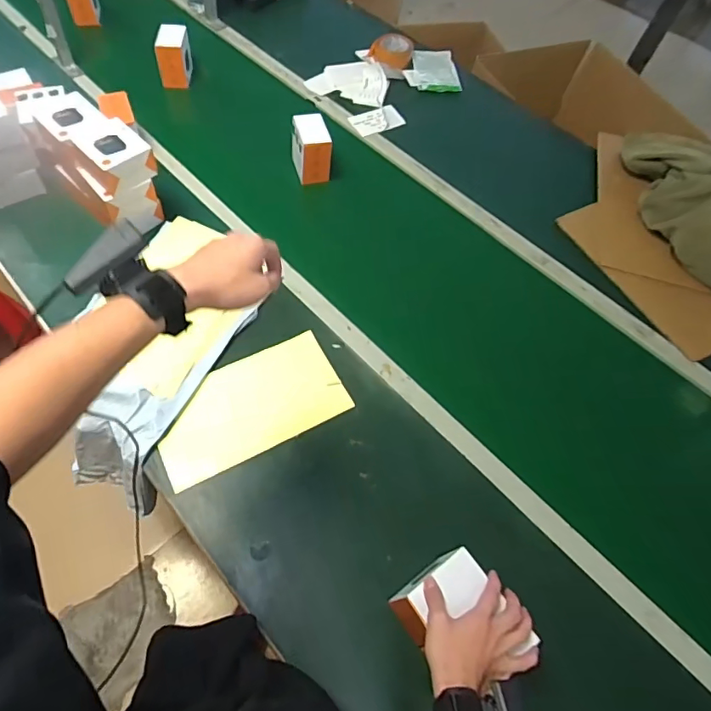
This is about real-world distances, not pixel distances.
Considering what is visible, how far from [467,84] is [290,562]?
1.195m

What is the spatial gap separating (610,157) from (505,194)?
26.8 cm

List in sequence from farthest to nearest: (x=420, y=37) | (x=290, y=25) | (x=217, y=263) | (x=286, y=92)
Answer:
1. (x=420, y=37)
2. (x=290, y=25)
3. (x=286, y=92)
4. (x=217, y=263)

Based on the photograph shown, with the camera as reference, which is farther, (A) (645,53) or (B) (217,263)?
(A) (645,53)

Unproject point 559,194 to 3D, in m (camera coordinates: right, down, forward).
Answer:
(0.451, -0.364, 1.142)

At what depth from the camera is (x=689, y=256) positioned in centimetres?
103.8

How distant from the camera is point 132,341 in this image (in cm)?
35.1

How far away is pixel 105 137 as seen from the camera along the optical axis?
0.807m

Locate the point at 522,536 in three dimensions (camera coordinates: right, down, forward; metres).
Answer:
(0.243, 0.264, 0.794)

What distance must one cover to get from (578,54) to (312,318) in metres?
1.450

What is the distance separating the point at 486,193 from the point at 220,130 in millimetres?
719

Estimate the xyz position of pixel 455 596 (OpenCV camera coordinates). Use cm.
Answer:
(11.4, 28.1, 63.0)

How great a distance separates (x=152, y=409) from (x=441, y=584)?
0.483m

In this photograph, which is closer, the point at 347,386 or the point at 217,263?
the point at 217,263

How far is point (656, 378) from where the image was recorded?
1.010m

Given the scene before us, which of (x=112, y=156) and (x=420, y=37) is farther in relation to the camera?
(x=420, y=37)

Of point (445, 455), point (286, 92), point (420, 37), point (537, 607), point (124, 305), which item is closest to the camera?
point (124, 305)

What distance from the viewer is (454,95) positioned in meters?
1.258

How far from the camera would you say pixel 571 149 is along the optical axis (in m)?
1.171

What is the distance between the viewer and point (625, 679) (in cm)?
72.8

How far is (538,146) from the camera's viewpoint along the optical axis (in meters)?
1.145

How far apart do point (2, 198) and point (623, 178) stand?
1.321 m

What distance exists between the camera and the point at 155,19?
1246 mm
